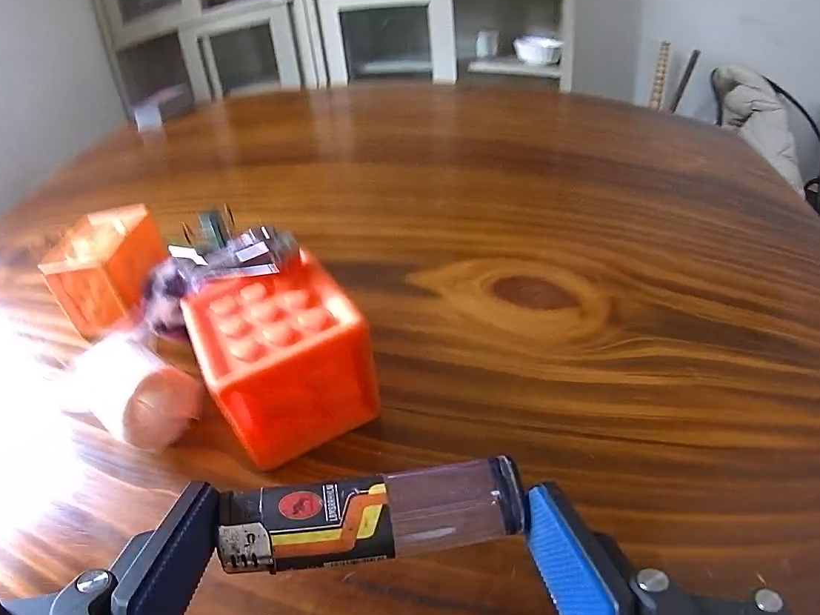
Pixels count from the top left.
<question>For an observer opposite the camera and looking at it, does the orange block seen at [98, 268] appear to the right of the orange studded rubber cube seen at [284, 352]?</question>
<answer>yes</answer>
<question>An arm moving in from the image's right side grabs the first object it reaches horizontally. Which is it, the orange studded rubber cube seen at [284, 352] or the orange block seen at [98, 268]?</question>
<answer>the orange studded rubber cube</answer>
